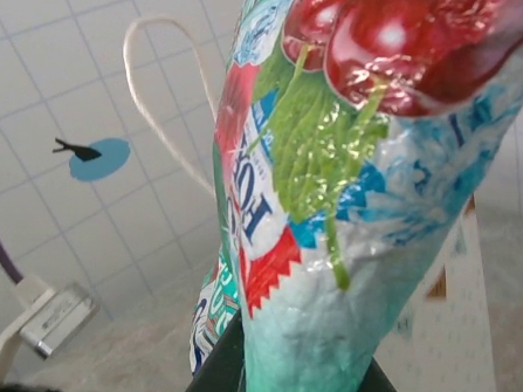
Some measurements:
Need depth of the teal packet at (369, 176) from the camera.
Answer: 0.054 m.
Measure the straight-line distance from the teal packet at (369, 176) to the point at (50, 315).
Answer: 0.273 m.
I'd like the distance from the camera to the point at (515, 221).
Answer: 0.562 m.
Quick one: depth of the point at (455, 368)?
Answer: 0.242 m.
